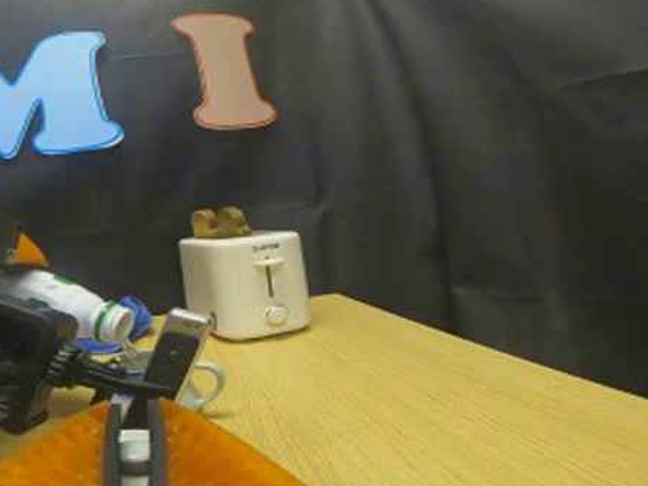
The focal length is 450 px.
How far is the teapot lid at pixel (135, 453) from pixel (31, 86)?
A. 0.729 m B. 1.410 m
A
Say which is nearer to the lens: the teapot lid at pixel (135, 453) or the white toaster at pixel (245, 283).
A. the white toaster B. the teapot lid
B
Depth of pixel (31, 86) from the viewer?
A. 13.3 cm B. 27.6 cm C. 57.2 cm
C
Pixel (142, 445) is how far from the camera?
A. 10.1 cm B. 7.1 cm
A
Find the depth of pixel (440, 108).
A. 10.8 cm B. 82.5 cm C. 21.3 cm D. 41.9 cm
B
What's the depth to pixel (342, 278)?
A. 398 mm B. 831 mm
B
